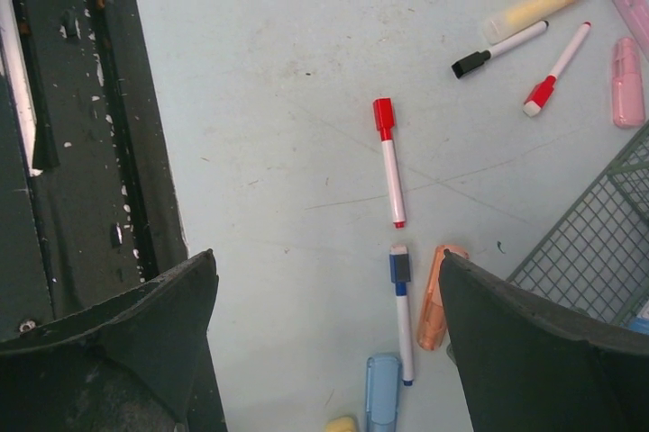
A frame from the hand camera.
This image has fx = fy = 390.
1. Which object has less sideways clearance from the picture's left border, the blue highlighter at pixel <385, 368> or the pink highlighter at pixel <629, 116>?
The blue highlighter
2. Where, left or right, would the pink highlighter at pixel <629, 116> be in a top-bottom flipped copy of the picture?
Right
3. If horizontal pixel positions are counted from the image's left edge, is the blue highlighter at pixel <385, 368>'s value larger or smaller than the gripper's?
Larger
